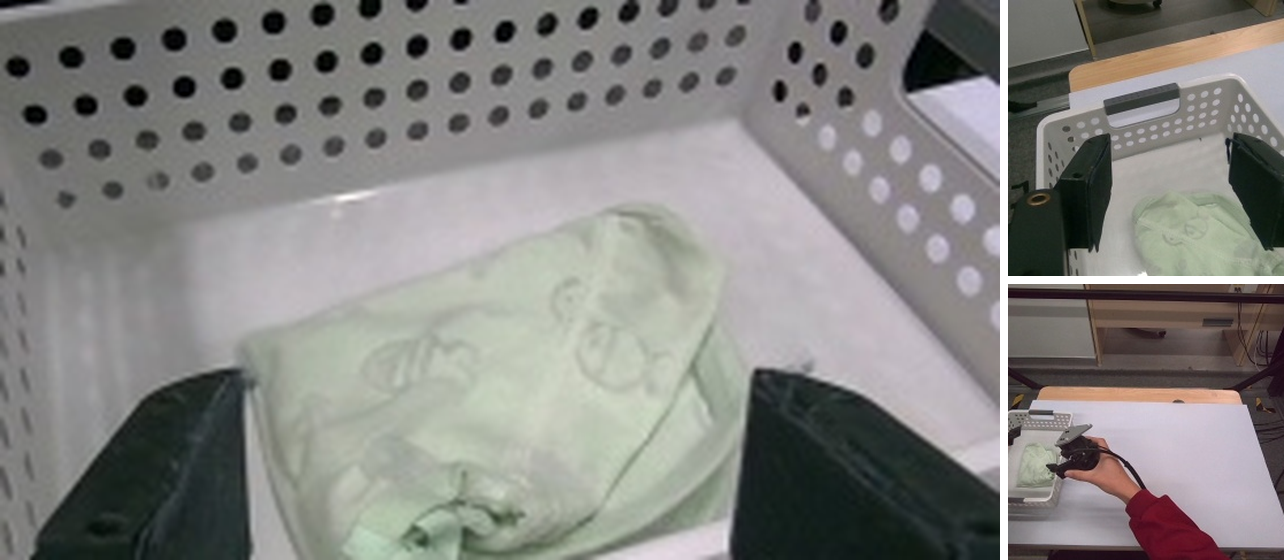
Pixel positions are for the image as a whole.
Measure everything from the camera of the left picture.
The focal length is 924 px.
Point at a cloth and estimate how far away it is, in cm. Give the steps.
Location: (490, 404)
Endpoints: (275, 483), (732, 342)
Size in pixels = sqrt((732 - 275)**2 + (483 - 342)**2) = 478 px
True size ~ 13.2 cm
Depth = focal length * true size / size in pixels = 924 * 13.2 / 478 = 25.5 cm
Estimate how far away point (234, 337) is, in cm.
28.5
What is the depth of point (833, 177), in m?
0.31
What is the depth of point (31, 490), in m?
0.23
